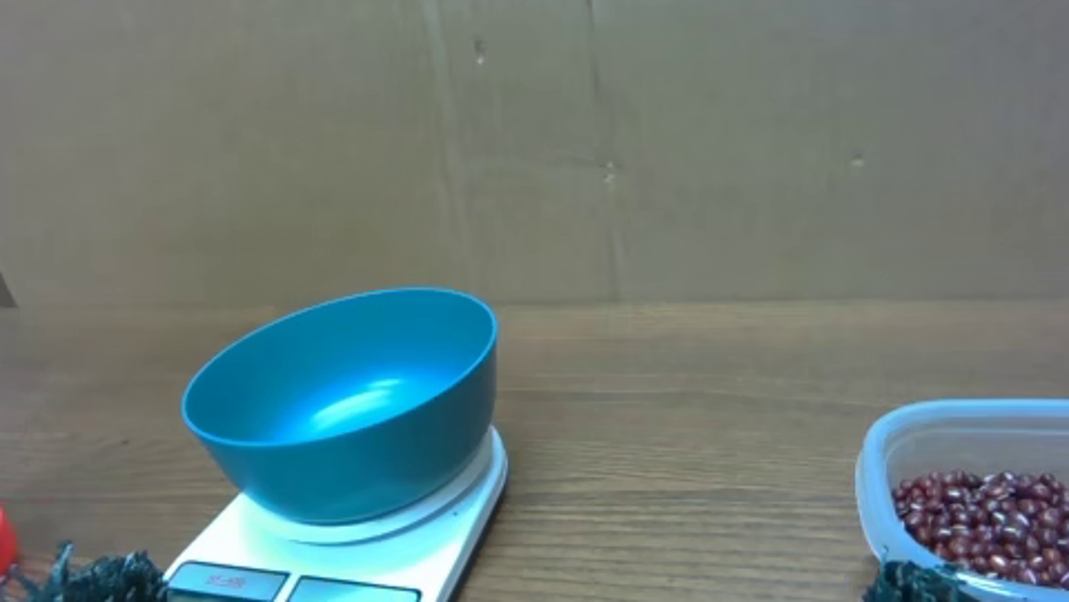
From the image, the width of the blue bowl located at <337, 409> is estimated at 137 millimeters.
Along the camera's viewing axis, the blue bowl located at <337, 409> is 457 millimeters out.
